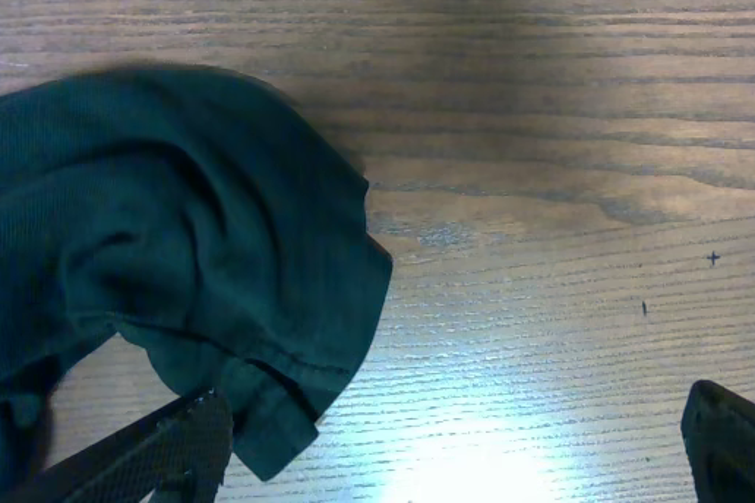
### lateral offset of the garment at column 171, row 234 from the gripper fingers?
0.098 metres left

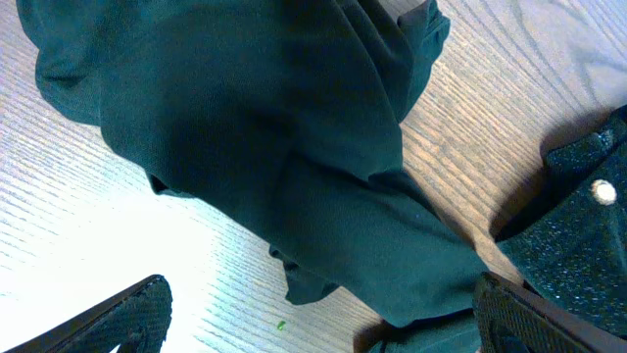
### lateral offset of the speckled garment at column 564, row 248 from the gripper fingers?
0.247 metres right

